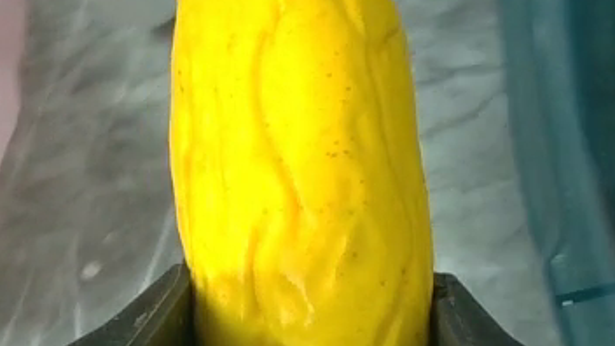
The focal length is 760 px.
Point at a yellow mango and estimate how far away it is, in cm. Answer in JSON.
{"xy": [299, 128], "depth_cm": 12.6}
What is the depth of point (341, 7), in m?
0.135
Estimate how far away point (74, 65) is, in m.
0.325
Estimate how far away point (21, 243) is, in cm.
31.8
